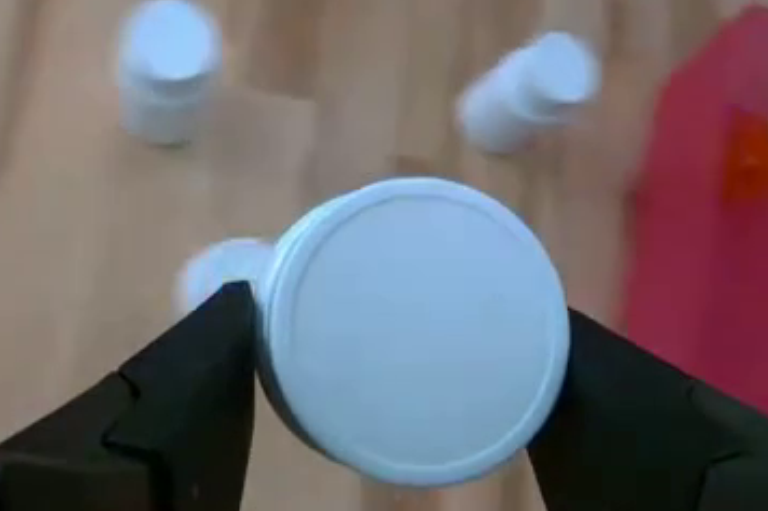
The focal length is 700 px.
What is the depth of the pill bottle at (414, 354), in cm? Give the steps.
True span ≈ 3.5 cm
Endpoints: (397, 180), (427, 485)
Apparent span = √((427 − 397)² + (485 − 180)²) = 306 px
Depth = focal length × true span ÷ apparent span = 700 × 3.5 ÷ 306 = 8.0 cm
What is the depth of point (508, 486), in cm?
33.7
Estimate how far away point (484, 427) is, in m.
0.08
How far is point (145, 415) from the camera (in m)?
0.07
